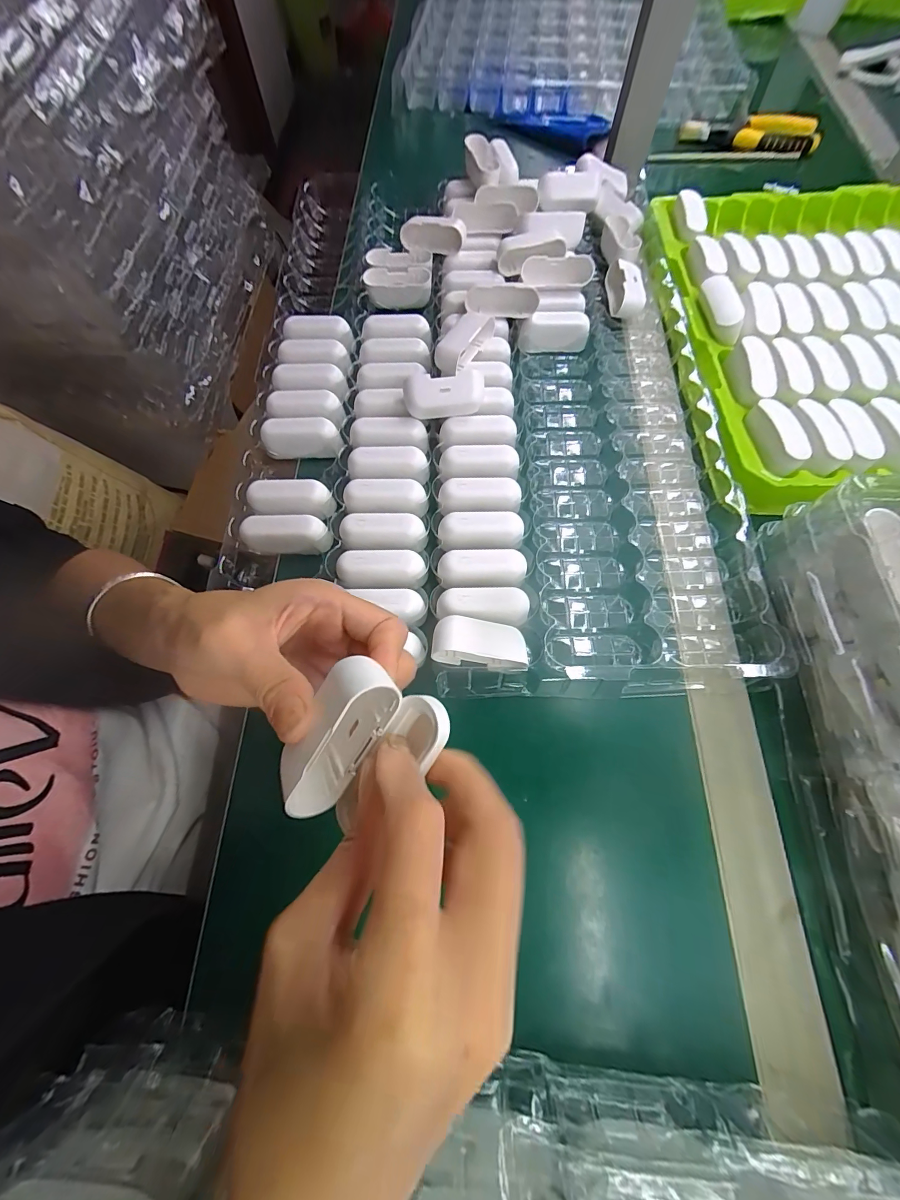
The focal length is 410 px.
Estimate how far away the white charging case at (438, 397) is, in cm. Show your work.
Edge pixels: (403, 397), (484, 391)
True size ≈ 6.5 cm
Size in pixels = √((484 − 403)² + (397 − 391)²) = 81 px
Distance from the camera = focal length × true size / size in pixels = 410 × 6.5 / 81 = 32.9 cm
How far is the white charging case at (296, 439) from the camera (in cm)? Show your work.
Edge pixels: (260, 440), (342, 438)
True size ≈ 6.8 cm
Size in pixels = √((342 − 260)² + (440 − 438)²) = 82 px
Distance from the camera = focal length × true size / size in pixels = 410 × 6.8 / 82 = 34.0 cm
